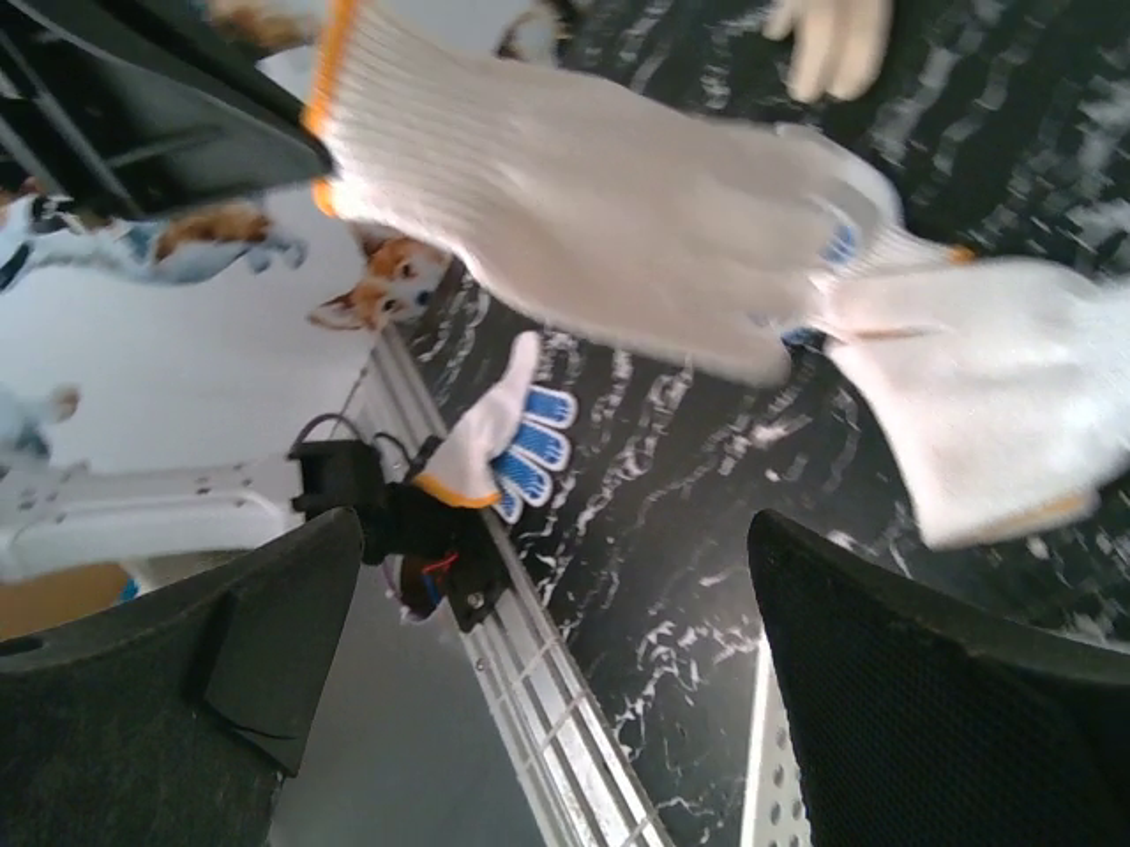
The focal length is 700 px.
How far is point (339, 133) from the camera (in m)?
0.23
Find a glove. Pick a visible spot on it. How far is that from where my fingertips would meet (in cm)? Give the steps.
Where the fingertips would meet: at (554, 522), depth ~ 14.9 cm
Glove: at (991, 366), depth ~ 30.6 cm
Forward = object depth - fingertip depth = 30.6 - 14.9 = 15.7 cm
Right of the fingertips ~ 19.2 cm
Down from the fingertips ~ -4.9 cm
Total distance = sqrt(forward**2 + right**2 + down**2) = sqrt(15.7**2 + 19.2**2 + (-4.9)**2) = 25.3 cm
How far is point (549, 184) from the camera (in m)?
0.24
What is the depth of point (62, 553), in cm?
45.7
